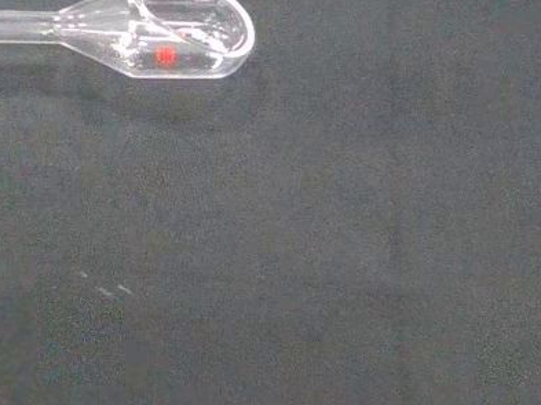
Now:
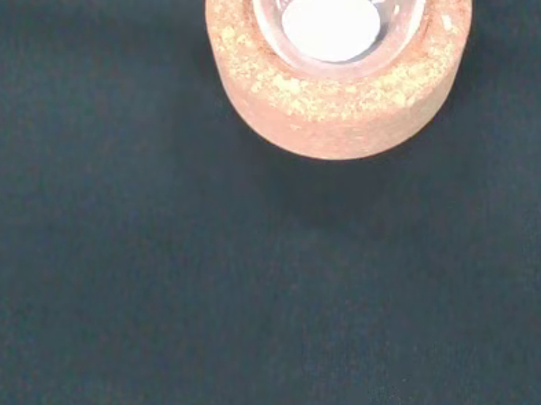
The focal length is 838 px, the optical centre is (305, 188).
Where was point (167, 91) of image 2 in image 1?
out of view
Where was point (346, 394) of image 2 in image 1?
out of view
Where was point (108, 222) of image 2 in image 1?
out of view
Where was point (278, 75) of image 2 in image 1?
out of view
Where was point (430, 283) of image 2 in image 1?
out of view
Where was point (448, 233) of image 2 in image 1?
out of view
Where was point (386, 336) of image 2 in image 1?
out of view
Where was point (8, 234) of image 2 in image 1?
out of view
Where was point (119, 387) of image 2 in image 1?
out of view
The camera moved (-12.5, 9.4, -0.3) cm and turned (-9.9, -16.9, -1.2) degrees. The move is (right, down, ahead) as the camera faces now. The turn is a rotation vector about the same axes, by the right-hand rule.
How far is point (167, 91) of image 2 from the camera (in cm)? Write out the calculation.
Match in image 1: out of view, so can't triangulate
Estimated depth ≈ 27.2 cm
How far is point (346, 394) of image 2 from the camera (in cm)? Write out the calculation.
Match in image 1: out of view, so can't triangulate
Estimated depth ≈ 24.1 cm
